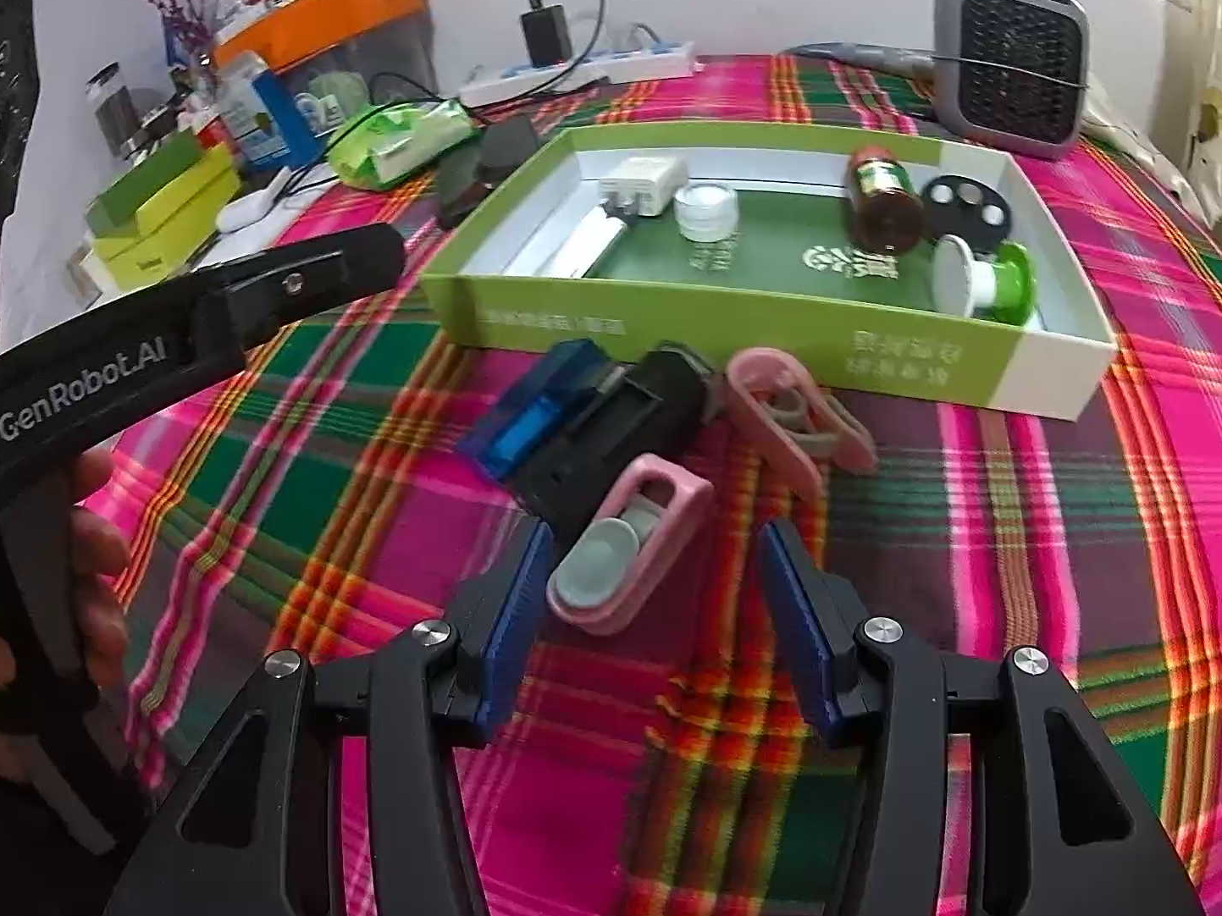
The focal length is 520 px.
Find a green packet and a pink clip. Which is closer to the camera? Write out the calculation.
Green packet: pixel (384, 146), depth: about 31.1 cm
Pink clip: pixel (783, 414), depth: about 14.2 cm
Depths: 14.2 < 31.1
Closer: pink clip
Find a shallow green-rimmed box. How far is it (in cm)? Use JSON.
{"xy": [483, 284], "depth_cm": 16.7}
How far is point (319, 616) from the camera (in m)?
0.13
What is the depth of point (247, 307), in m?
0.07
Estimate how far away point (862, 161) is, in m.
0.20
